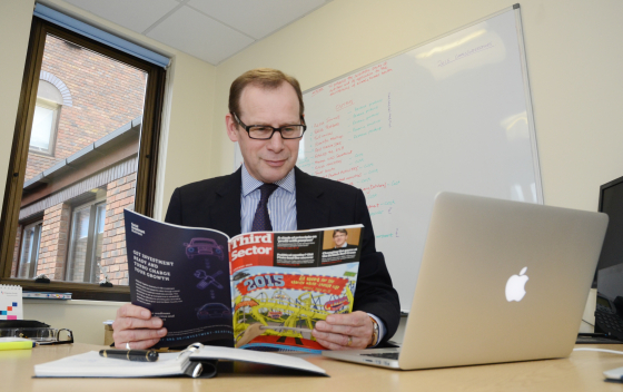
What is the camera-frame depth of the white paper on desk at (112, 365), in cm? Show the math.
Edges: (36, 364), (188, 363)
Actual size across the line of sight ~ 18.8 cm
Size in the image = sqrt((188 - 36)**2 + (364 - 363)**2) = 152 px
Focal length ~ 450 px
Distance = focal length * actual size / size in the image = 450 * 18.8 / 152 = 55.7 cm
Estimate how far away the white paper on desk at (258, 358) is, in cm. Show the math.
Edges: (189, 353), (325, 370)
Actual size across the line of sight ~ 17.8 cm
Size in the image = sqrt((325 - 189)**2 + (370 - 353)**2) = 137 px
Distance = focal length * actual size / size in the image = 450 * 17.8 / 137 = 58.5 cm
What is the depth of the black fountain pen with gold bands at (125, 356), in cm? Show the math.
Edges: (99, 354), (158, 356)
Actual size across the line of sight ~ 8.5 cm
Size in the image = sqrt((158 - 99)**2 + (356 - 354)**2) = 59 px
Distance = focal length * actual size / size in the image = 450 * 8.5 / 59 = 64.8 cm
